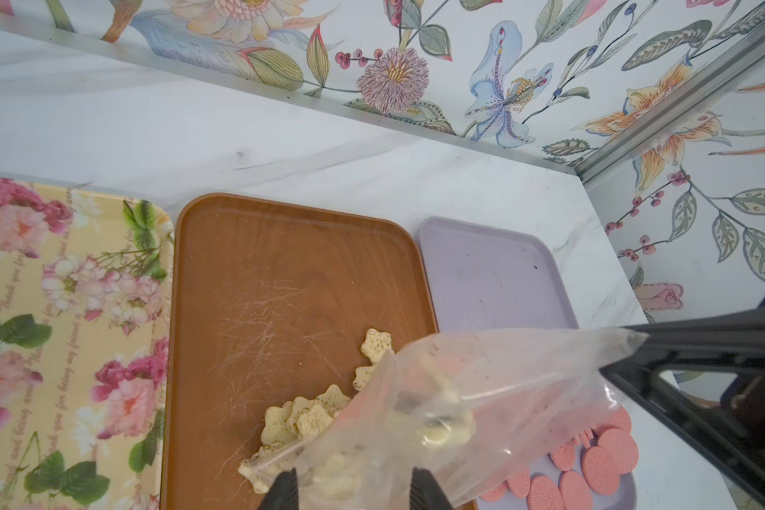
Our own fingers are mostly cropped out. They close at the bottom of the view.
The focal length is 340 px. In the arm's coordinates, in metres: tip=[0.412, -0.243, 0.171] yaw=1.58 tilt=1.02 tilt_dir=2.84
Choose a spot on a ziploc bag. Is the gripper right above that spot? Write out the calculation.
Ziploc bag: at (481, 401)
Going straight down, the gripper lands at: (250, 488)
Offset right in the image ≈ 0.033 m
Offset up in the image ≈ 0.022 m
Image right, in the arm's axes = (cos(yaw), sin(yaw)) = (cos(1.58), sin(1.58)) = (-0.009, 1.000)
Image up, in the arm's axes = (-sin(yaw), cos(yaw)) = (-1.000, -0.009)
Move = offset right × image right + offset up × image up = 0.033 × (-0.009, 1.000) + 0.022 × (-1.000, -0.009) = (-0.022, 0.033) m
Goal = tip + move = (0.412, -0.243) + (-0.022, 0.033) = (0.390, -0.210) m
Length of the move = √((-0.022)² + 0.033²) = 0.040 m
Lined up (within 0.02 m)? 0.040 ≥ 0.02, so no
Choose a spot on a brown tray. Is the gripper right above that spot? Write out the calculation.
Brown tray: at (285, 275)
Going straight down, the gripper lands at: (250, 488)
Offset right in the image ≈ 0.008 m
Offset up in the image ≈ 0.147 m
Image right, in the arm's axes = (cos(yaw), sin(yaw)) = (cos(1.58), sin(1.58)) = (-0.009, 1.000)
Image up, in the arm's axes = (-sin(yaw), cos(yaw)) = (-1.000, -0.009)
Move = offset right × image right + offset up × image up = 0.008 × (-0.009, 1.000) + 0.147 × (-1.000, -0.009) = (-0.147, 0.007) m
Goal = tip + move = (0.412, -0.243) + (-0.147, 0.007) = (0.265, -0.236) m
Length of the move = √((-0.147)² + 0.007²) = 0.147 m
Lined up (within 0.02 m)? 0.147 ≥ 0.02, so no
